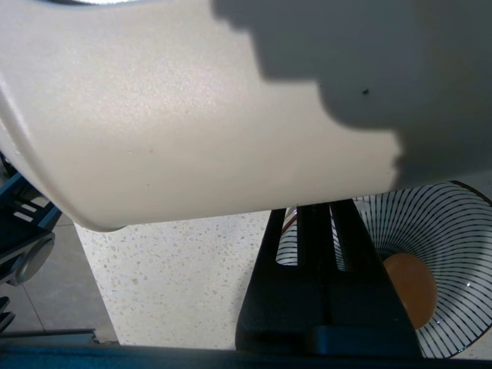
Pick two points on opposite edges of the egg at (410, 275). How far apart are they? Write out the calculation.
Actual span ≈ 4.7 cm
Endpoints: (399, 253), (431, 317)
Span in pixels = sqrt((431 - 399)^2 + (317 - 253)^2) = 72 px
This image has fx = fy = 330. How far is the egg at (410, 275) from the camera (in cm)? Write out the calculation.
Distance from the camera = focal length * actual span / span in pixels = 330 * 4.7 / 72 = 21.5 cm
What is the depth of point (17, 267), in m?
0.629
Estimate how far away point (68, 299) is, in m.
1.227
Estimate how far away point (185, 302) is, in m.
0.281
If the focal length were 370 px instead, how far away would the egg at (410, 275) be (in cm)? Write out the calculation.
Distance from the camera = focal length * actual span / span in pixels = 370 * 4.7 / 72 = 24.2 cm
